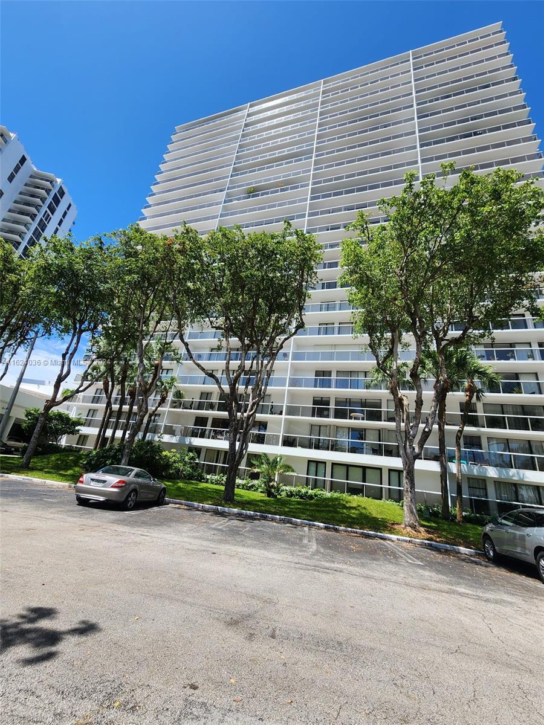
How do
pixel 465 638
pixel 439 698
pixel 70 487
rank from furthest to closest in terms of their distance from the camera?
pixel 70 487, pixel 465 638, pixel 439 698

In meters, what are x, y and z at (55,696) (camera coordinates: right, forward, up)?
(-1.68, 2.45, -2.59)

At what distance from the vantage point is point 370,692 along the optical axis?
294 cm

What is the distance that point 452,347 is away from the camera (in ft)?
75.0

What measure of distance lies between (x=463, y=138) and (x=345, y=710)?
50.6 metres

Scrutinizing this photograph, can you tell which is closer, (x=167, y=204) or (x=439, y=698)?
(x=439, y=698)

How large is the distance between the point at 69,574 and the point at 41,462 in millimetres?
22959

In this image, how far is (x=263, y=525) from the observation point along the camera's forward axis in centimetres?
1177

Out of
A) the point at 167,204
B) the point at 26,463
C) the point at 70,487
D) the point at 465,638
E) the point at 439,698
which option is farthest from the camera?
the point at 167,204

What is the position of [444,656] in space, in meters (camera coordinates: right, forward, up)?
(2.10, 3.83, -3.58)

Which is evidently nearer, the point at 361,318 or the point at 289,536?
the point at 289,536

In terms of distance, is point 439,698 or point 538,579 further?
point 538,579

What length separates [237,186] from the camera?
4797 centimetres

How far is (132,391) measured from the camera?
26469 mm

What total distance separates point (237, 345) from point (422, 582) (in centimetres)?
2970

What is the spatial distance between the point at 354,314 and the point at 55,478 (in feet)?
63.0

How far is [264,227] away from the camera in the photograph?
136 feet

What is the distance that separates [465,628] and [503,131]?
47.3 m

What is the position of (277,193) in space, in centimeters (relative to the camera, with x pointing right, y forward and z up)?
(72, 4428, 2384)

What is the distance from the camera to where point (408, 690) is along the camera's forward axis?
3.06 metres

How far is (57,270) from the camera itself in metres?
18.5

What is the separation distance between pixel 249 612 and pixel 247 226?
1774 inches

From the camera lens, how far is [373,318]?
58.6ft
